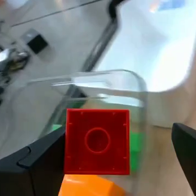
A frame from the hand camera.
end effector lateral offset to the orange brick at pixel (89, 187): left: 0.028m
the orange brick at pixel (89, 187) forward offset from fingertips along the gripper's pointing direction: 0.038m
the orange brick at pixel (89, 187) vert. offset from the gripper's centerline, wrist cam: down: 0.086m
